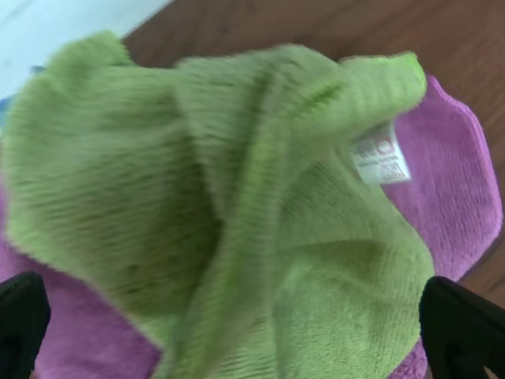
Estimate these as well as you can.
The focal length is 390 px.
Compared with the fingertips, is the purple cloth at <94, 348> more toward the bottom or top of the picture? bottom
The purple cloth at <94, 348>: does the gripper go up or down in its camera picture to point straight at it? down
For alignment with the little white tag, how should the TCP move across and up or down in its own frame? right by 6.1 centimeters and up by 0.8 centimeters
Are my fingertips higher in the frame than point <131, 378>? yes
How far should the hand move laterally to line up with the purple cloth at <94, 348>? left by 5.3 centimeters
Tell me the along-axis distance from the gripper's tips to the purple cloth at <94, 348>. approximately 3.3 centimeters
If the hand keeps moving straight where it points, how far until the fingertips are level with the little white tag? approximately 7.6 centimeters
